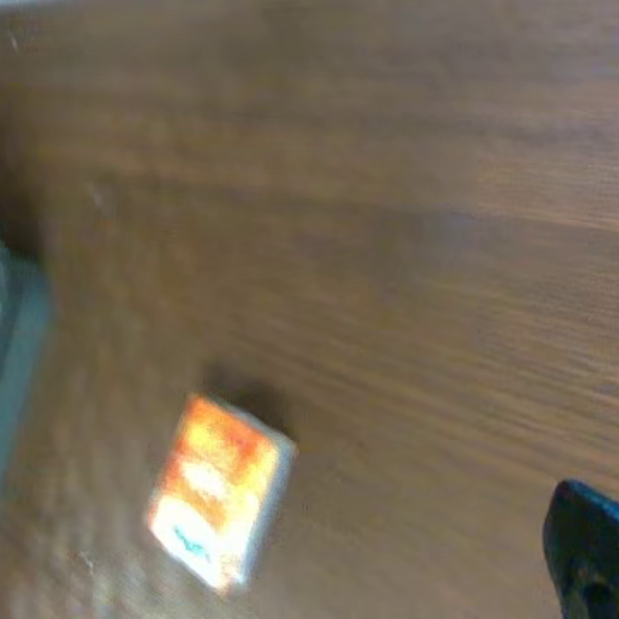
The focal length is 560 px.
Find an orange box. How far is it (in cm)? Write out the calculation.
Pixel: (220, 490)
Edge pixels: (189, 568), (247, 413)
Span in the image = sqrt((247 - 189)^2 + (568 - 413)^2) = 165 px
Physical span: about 7.8 cm
Distance = focal length * physical span / span in the image = 560 * 7.8 / 165 = 26.5 cm
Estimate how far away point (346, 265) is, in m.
0.28
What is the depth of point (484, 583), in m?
0.22
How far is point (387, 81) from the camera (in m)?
0.29
